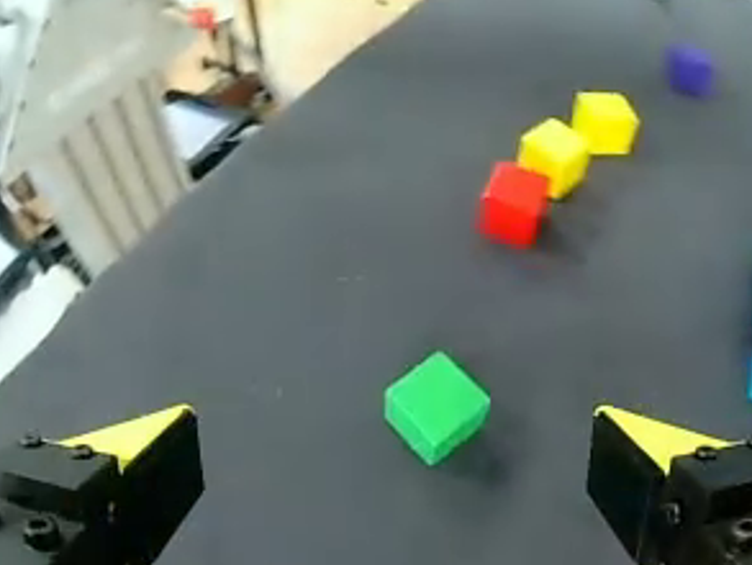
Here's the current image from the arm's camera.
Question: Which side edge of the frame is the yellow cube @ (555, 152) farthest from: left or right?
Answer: left

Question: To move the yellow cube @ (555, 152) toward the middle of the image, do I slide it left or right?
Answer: left

